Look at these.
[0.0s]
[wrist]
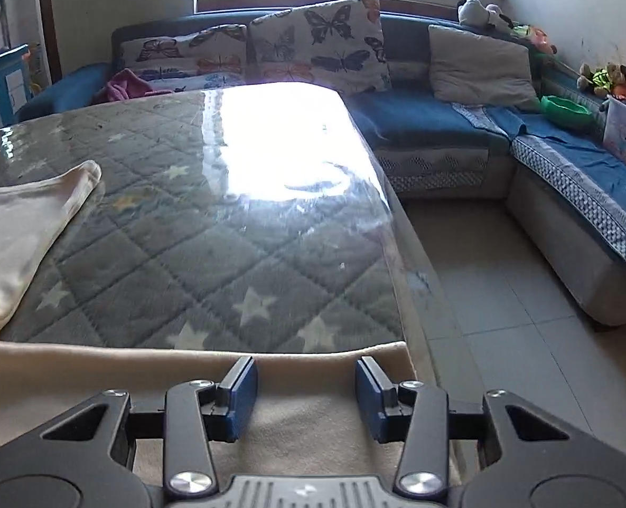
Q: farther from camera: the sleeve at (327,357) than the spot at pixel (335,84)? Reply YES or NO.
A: NO
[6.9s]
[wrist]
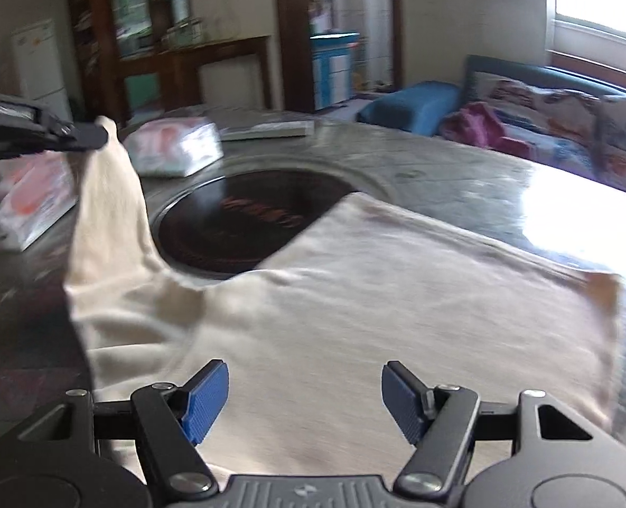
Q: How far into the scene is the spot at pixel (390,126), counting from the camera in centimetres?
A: 126.5 cm
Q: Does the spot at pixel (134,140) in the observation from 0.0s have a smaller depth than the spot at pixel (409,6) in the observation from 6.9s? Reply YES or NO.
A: YES
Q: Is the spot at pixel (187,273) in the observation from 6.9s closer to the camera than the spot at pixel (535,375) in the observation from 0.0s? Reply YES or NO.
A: YES
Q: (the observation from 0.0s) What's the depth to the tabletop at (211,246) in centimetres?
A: 25.3 cm
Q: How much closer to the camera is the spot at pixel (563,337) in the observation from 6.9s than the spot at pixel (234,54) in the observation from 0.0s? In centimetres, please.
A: 133.9 cm
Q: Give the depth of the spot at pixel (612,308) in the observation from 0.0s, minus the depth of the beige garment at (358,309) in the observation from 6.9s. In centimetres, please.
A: 68.5 cm
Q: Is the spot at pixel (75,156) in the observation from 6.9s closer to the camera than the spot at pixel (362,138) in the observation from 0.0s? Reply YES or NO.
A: NO
